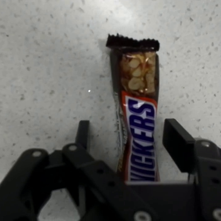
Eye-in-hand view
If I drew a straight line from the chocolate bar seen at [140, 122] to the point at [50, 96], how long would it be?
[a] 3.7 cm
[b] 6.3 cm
b
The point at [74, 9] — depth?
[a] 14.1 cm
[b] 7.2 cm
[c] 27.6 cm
a
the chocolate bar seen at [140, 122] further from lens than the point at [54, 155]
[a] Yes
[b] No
a
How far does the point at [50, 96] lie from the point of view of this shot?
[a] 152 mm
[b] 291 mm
a
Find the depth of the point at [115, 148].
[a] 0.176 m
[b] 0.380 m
a
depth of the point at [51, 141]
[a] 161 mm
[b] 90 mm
a
